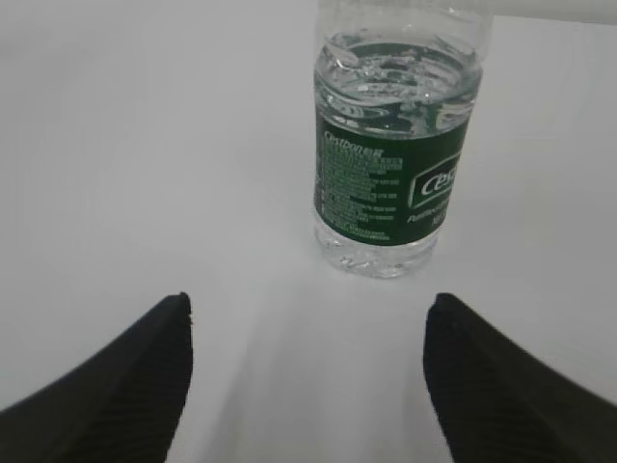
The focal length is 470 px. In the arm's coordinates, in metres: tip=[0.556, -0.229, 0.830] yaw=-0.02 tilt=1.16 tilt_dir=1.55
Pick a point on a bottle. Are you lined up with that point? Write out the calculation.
Bottle: pixel (399, 62)
Going straight down, the gripper lands at: (304, 413)
Gap right in the picture ≈ 0.031 m
Gap up in the picture ≈ 0.079 m
Picture right, in the arm's axes = (cos(yaw), sin(yaw)) = (cos(-0.02), sin(-0.02)) = (1.000, -0.020)
Picture up, in the arm's axes = (-sin(yaw), cos(yaw)) = (0.020, 1.000)
Move = gap right × picture right + gap up × picture up = 0.031 × (1.000, -0.020) + 0.079 × (0.020, 1.000) = (0.033, 0.078) m
Goal = tip + move = (0.556, -0.229) + (0.033, 0.078) = (0.589, -0.151) m
Length of the move = √(0.033² + 0.078²) = 0.085 m
Lined up (within 0.02 m)? 0.085 ≥ 0.02, so no
